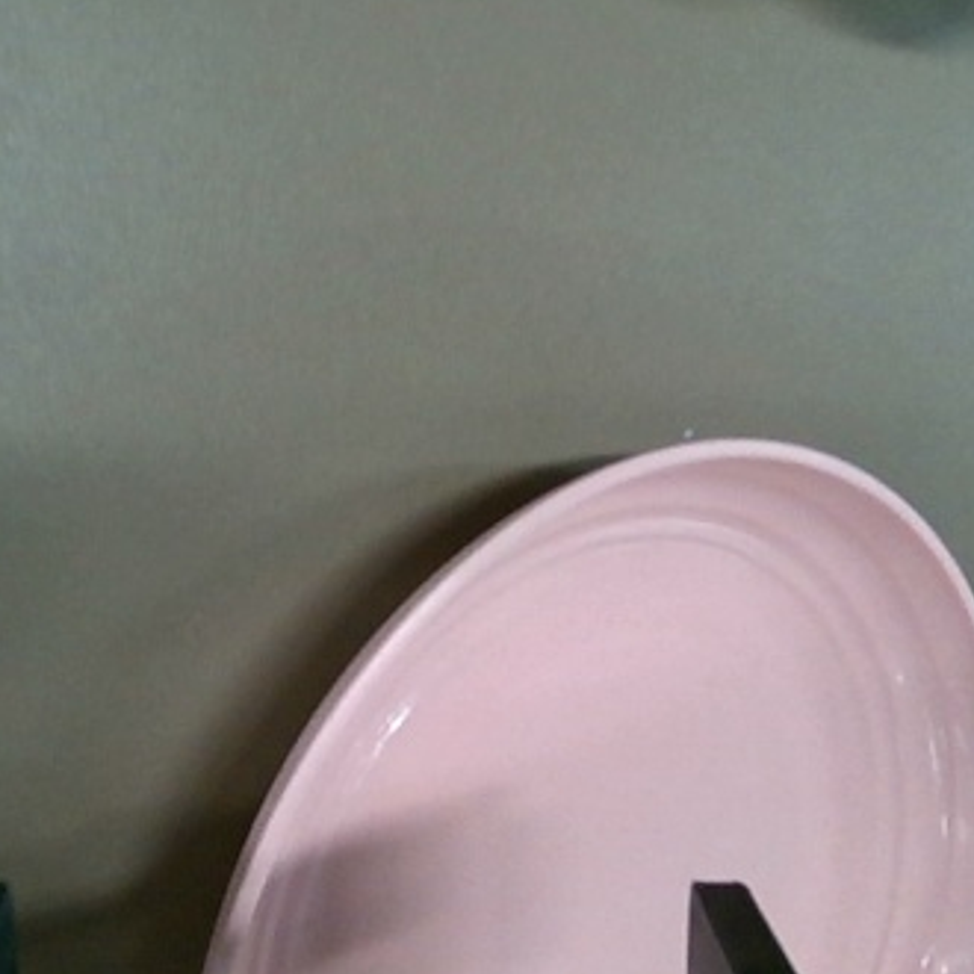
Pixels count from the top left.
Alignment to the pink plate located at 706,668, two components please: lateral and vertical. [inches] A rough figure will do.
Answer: right 3, up 1
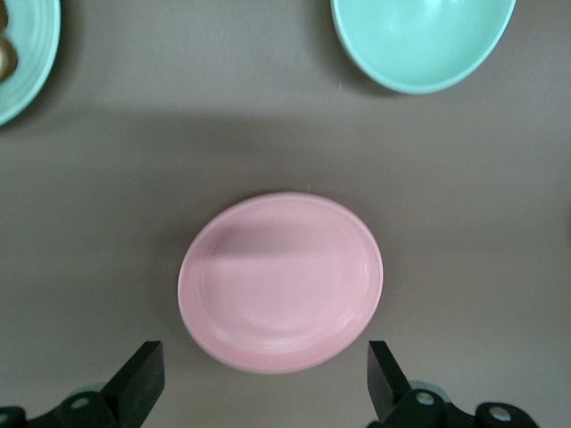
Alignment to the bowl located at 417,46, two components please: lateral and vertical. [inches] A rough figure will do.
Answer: right 5, up 8
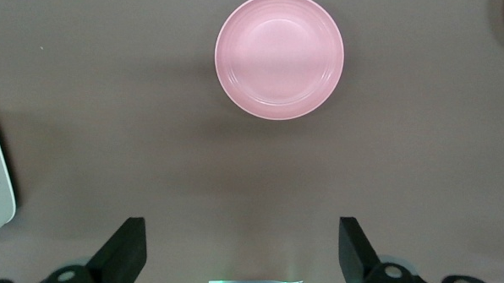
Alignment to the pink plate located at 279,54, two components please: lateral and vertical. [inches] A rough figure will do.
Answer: right 1, up 4
